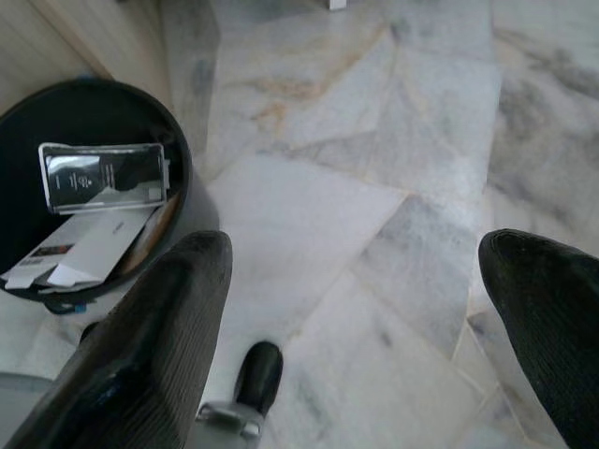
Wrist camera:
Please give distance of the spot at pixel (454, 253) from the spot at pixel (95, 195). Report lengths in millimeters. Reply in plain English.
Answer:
Approximately 620 millimetres.
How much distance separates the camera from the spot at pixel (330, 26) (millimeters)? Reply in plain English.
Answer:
817 millimetres.
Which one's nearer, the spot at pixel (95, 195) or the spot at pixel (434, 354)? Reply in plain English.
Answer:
The spot at pixel (95, 195) sits closer.
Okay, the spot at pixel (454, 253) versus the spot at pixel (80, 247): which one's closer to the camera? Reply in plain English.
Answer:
The spot at pixel (80, 247) sits closer.
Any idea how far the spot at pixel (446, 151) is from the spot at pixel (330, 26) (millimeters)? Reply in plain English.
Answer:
Roughly 363 millimetres.
